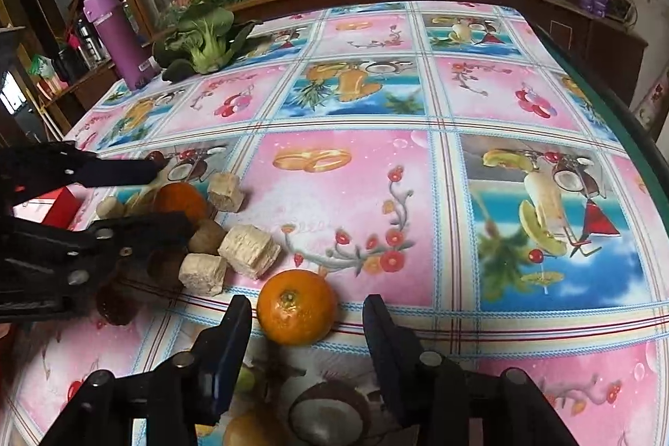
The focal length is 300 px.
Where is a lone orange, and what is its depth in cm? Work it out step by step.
Location: (296, 307)
Edge pixels: (257, 303), (338, 313)
Apparent span = √((338 - 257)² + (313 - 303)²) = 82 px
True span ≈ 3.2 cm
Depth = focal length × true span / apparent span = 300 × 3.2 / 82 = 11.7 cm
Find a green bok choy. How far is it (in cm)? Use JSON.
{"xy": [204, 38], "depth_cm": 31.8}
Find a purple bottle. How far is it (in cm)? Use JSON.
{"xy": [117, 38], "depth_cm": 36.1}
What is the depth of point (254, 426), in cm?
10.0
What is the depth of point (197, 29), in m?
0.310
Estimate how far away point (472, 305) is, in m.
0.110
